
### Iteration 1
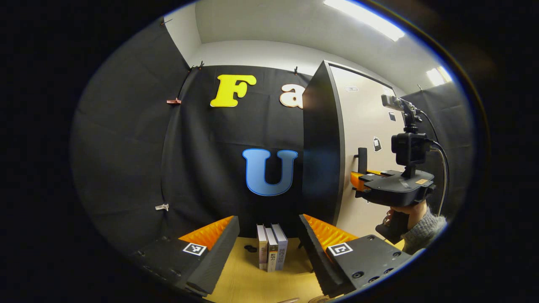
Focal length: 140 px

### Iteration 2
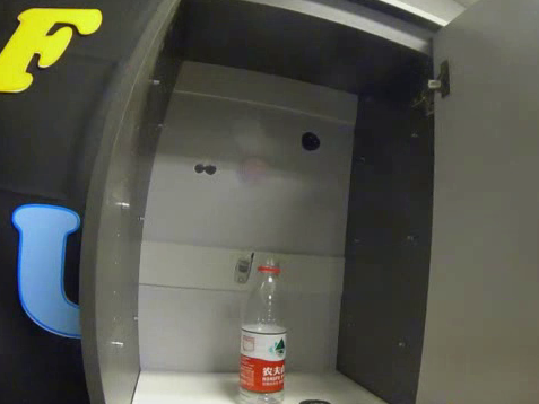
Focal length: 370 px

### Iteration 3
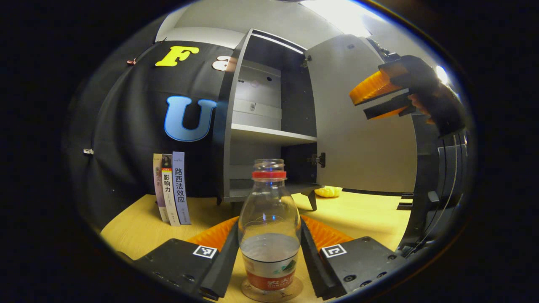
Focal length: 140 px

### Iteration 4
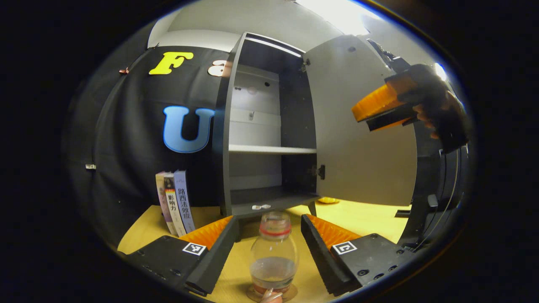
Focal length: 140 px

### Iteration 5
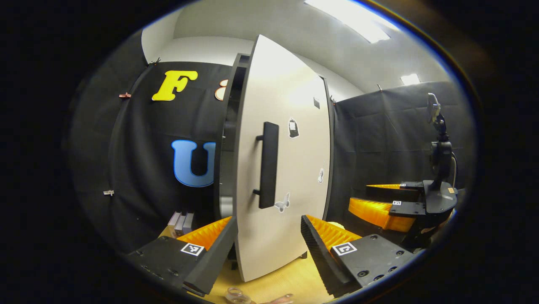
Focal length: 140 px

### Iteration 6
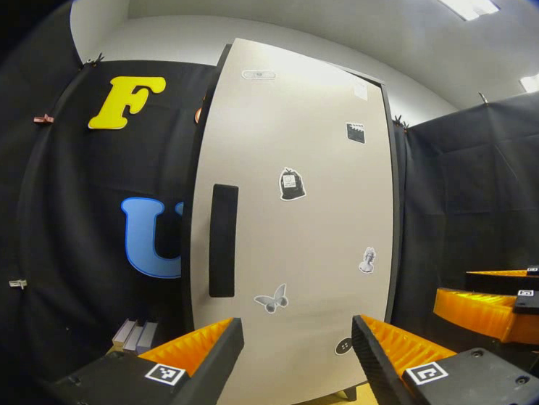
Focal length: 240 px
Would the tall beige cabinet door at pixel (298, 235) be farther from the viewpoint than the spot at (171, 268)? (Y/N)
N
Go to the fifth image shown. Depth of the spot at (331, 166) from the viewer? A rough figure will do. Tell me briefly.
Around 441 mm.
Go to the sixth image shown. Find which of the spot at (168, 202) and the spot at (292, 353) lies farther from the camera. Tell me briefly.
The spot at (168, 202), it's more distant.
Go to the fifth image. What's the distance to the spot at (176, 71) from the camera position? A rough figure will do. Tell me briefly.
Roughly 685 mm.
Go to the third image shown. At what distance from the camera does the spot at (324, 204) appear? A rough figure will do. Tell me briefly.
Its depth is about 595 mm.
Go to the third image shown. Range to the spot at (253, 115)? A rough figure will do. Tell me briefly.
The camera is 693 mm from the spot at (253, 115).
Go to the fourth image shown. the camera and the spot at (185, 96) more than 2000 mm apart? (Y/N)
N
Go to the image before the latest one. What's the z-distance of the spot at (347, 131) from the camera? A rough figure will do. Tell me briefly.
About 1173 mm.
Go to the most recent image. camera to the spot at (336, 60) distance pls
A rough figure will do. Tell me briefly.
Around 1311 mm.
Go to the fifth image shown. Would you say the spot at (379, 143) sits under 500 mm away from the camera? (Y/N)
N
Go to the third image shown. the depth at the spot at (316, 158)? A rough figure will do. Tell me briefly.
That's 517 mm.
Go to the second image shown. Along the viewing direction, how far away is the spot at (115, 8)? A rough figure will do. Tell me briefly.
Depth: 859 mm.
